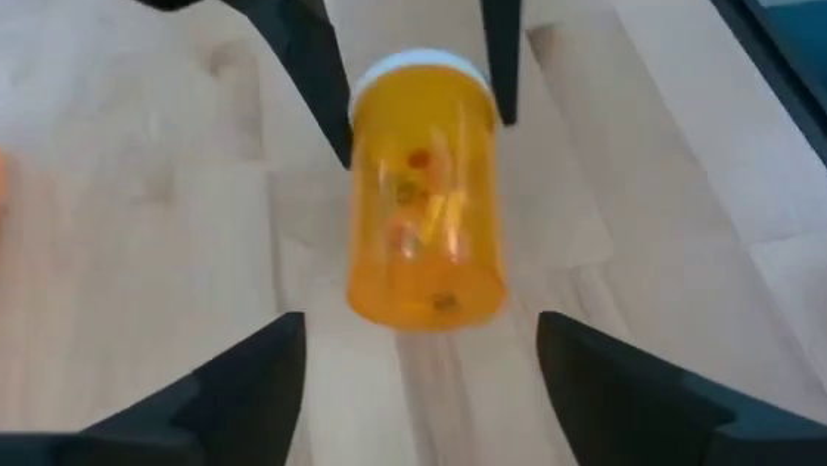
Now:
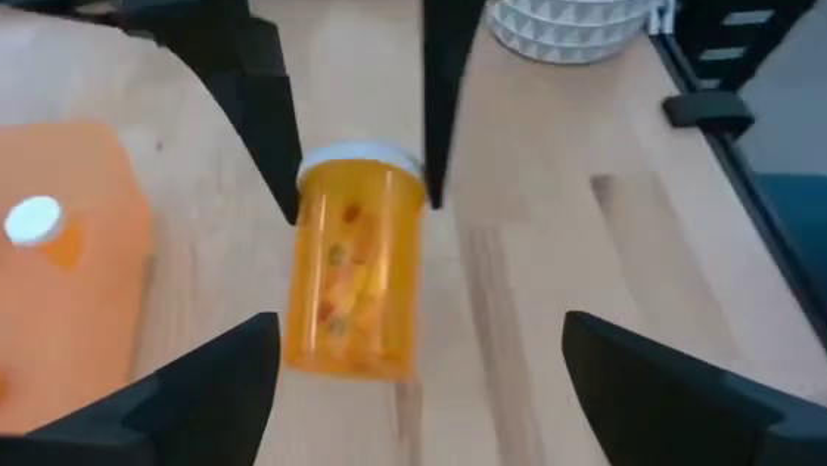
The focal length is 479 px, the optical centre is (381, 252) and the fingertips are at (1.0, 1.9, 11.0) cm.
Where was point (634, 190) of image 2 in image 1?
[585, 37]
